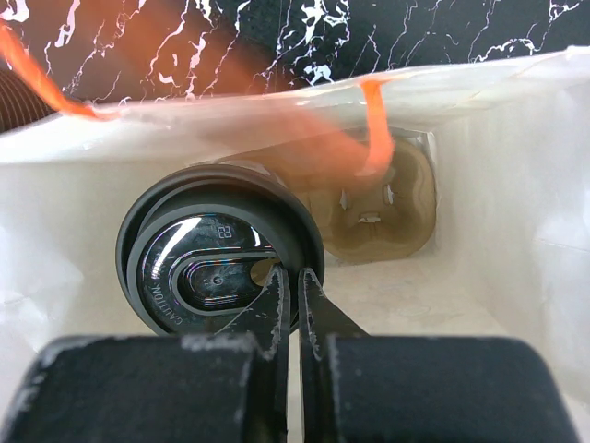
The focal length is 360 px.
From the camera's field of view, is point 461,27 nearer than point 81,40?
Yes

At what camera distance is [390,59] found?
1.082ft

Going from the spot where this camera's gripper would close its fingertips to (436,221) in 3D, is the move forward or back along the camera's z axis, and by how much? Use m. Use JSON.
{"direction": "forward", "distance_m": 0.164}

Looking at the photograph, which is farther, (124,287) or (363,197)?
(363,197)

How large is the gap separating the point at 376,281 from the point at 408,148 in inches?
4.86

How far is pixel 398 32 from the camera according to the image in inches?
12.78

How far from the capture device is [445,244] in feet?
0.955

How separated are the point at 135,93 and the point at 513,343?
0.399 meters

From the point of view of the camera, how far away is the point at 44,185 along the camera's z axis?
153 mm

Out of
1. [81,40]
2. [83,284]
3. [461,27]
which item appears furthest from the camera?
[81,40]

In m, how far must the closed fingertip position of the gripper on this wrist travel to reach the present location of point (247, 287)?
0.020

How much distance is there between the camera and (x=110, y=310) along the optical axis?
0.191 m

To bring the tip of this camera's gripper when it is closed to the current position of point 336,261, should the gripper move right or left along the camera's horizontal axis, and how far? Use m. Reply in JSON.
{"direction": "right", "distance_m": 0.039}

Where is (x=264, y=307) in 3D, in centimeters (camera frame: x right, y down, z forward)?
(-0.9, 2.2, 9.7)

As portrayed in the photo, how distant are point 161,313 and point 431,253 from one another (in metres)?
0.245

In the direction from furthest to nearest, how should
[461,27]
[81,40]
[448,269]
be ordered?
[81,40], [461,27], [448,269]

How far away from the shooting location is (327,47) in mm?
333

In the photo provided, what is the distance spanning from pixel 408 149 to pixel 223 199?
0.234m

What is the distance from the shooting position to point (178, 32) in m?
0.342

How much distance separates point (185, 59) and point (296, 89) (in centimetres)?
11.1

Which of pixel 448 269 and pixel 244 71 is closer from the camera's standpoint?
pixel 448 269

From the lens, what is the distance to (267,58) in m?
0.340

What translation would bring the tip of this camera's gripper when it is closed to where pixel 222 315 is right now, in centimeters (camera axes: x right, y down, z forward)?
(-3.0, 1.8, 0.1)

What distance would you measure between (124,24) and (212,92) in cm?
10.6

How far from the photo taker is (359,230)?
35.3 centimetres

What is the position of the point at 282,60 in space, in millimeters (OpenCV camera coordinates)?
(-15, -155, 339)

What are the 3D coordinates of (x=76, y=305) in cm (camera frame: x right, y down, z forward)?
(-10.7, 3.9, 17.1)
